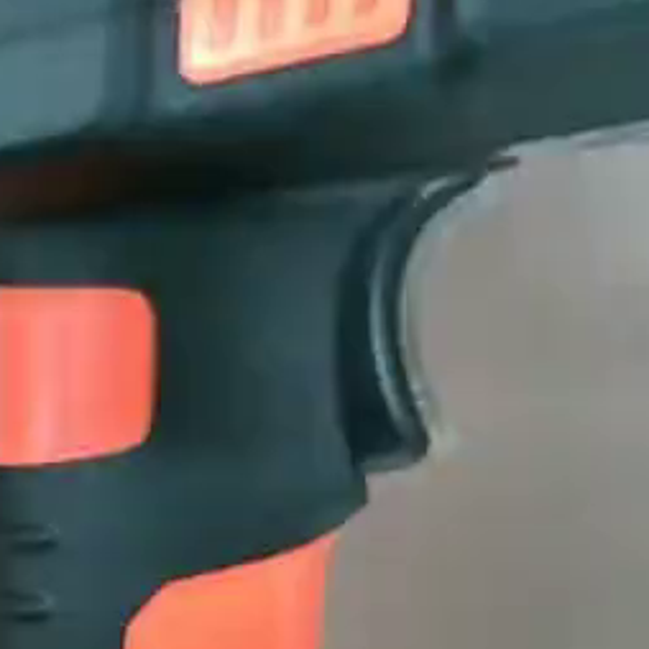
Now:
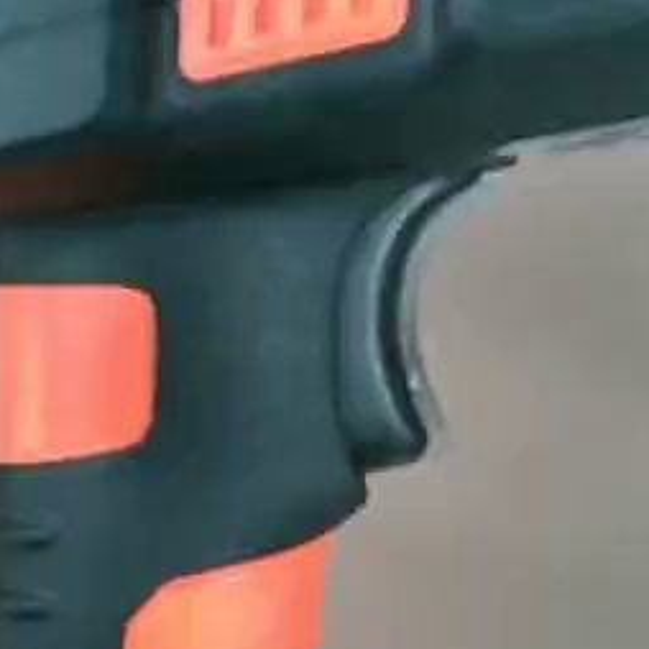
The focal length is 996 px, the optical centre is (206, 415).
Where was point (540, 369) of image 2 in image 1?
[568, 363]
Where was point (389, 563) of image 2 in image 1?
[472, 602]
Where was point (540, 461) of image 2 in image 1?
[593, 454]
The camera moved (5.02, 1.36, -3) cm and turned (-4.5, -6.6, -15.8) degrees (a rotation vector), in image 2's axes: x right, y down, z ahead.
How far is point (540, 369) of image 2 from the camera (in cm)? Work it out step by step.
Match in image 1: (568, 363)
Lens distortion: small
Without the rotation = (568, 363) rotated by (4.5, 6.6, 15.8) degrees = (716, 403)
Shift in x = 716 − 540 = 176 px
Pixels from centre = 716 − 206 = 510 px
Depth = (focal length × move right − pixels from centre × move ahead) / shift = (996 × 5.02 − 510 × (-3)) / 176 = (4999.92 − (-1530)) / 176 = 6529.92 / 176 = 37.1 cm
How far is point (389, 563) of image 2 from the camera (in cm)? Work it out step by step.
Match in image 1: (472, 602)
Lens distortion: small
Without the rotation = (472, 602) rotated by (4.5, 6.6, 15.8) degrees = (540, 610)
Shift in x = 540 − 389 = 151 px
Pixels from centre = 540 − 206 = 334 px
Depth = (focal length × move right − pixels from centre × move ahead) / shift = (996 × 5.02 − 334 × (-3)) / 151 = (4999.92 − (-1002)) / 151 = 6001.92 / 151 = 39.7 cm
